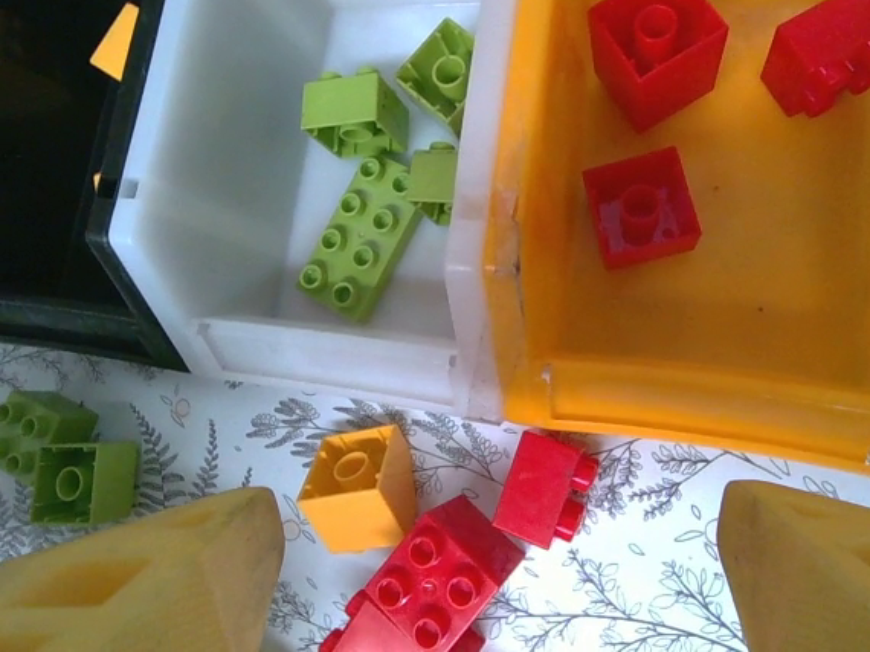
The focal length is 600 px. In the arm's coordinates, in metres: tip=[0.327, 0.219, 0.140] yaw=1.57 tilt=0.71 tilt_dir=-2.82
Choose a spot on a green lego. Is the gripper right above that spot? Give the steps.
Green lego: pixel (354, 113)
Where the gripper would land: (580, 469)
Gap right in the image ≈ -0.076 m
Gap up in the image ≈ 0.127 m
Image right, in the arm's axes = (cos(yaw), sin(yaw)) = (cos(1.57), sin(1.57)) = (0.001, 1.000)
Image up, in the arm's axes = (-sin(yaw), cos(yaw)) = (-1.000, 0.001)
Move = gap right * image right + gap up * image up = -0.076 * (0.001, 1.000) + 0.127 * (-1.000, 0.001) = (-0.127, -0.076) m
New position = tip + move = (0.327, 0.219) + (-0.127, -0.076) = (0.200, 0.143) m
Length of the move = sqrt((-0.127)^2 + (-0.076)^2) = 0.148 m
Lined up (within 0.02 m)? 0.148 >= 0.02, so no
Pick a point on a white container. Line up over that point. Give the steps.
White container: pixel (277, 2)
Where the gripper would land: (580, 469)
Gap right in the image ≈ -0.107 m
Gap up in the image ≈ 0.176 m
Image right, in the arm's axes = (cos(yaw), sin(yaw)) = (cos(1.57), sin(1.57)) = (0.001, 1.000)
Image up, in the arm's axes = (-sin(yaw), cos(yaw)) = (-1.000, 0.001)
Move = gap right * image right + gap up * image up = -0.107 * (0.001, 1.000) + 0.176 * (-1.000, 0.001) = (-0.176, -0.107) m
New position = tip + move = (0.327, 0.219) + (-0.176, -0.107) = (0.151, 0.112) m
Length of the move = sqrt((-0.176)^2 + (-0.107)^2) = 0.206 m
Lined up before moving (within 0.02 m)? 0.206 >= 0.02, so no
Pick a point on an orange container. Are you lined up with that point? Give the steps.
Orange container: pixel (812, 332)
Where the gripper would land: (580, 469)
Gap right in the image ≈ 0.076 m
Gap up in the image ≈ 0.042 m
Image right, in the arm's axes = (cos(yaw), sin(yaw)) = (cos(1.57), sin(1.57)) = (0.001, 1.000)
Image up, in the arm's axes = (-sin(yaw), cos(yaw)) = (-1.000, 0.001)
Move = gap right * image right + gap up * image up = 0.076 * (0.001, 1.000) + 0.042 * (-1.000, 0.001) = (-0.042, 0.076) m
New position = tip + move = (0.327, 0.219) + (-0.042, 0.076) = (0.285, 0.295) m
Length of the move = sqrt((-0.042)^2 + 0.076^2) = 0.087 m
Lined up (within 0.02 m)? 0.087 >= 0.02, so no
